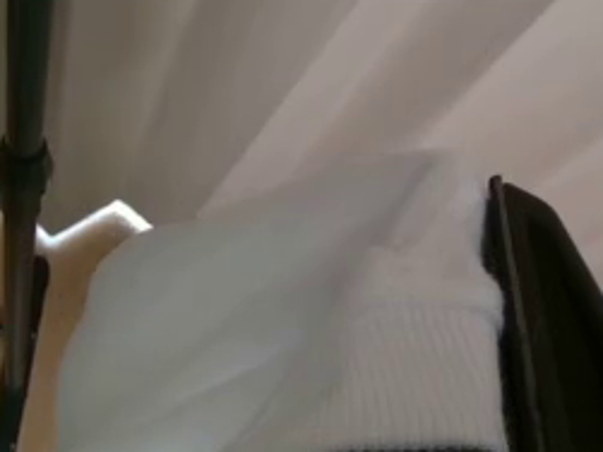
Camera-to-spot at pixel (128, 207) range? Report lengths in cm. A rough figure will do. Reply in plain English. The scene depth at the spot at pixel (128, 207) is 136 cm.
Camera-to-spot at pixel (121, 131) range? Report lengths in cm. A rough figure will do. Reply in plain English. The scene depth at the spot at pixel (121, 131) is 107 cm.
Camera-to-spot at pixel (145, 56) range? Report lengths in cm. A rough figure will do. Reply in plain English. The scene depth at the spot at pixel (145, 56) is 90 cm.
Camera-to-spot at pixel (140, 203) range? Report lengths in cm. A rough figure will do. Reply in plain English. The scene depth at the spot at pixel (140, 203) is 130 cm.
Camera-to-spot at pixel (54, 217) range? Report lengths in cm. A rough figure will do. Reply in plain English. The scene depth at the spot at pixel (54, 217) is 128 cm.
